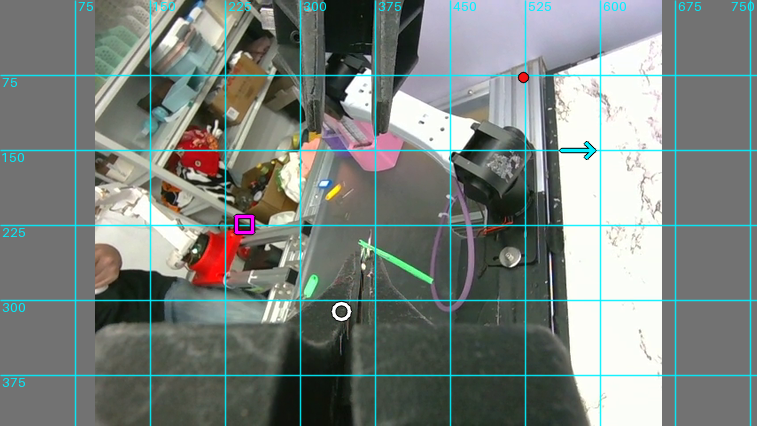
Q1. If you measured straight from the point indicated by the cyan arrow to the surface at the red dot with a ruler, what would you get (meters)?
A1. 0.217 m

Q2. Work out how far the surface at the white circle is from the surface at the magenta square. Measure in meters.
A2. 2.124 m

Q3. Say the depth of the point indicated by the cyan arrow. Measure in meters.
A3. 0.479 m

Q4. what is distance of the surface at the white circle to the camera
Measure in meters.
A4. 0.086 m

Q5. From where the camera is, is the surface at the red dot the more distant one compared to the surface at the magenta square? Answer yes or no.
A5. No

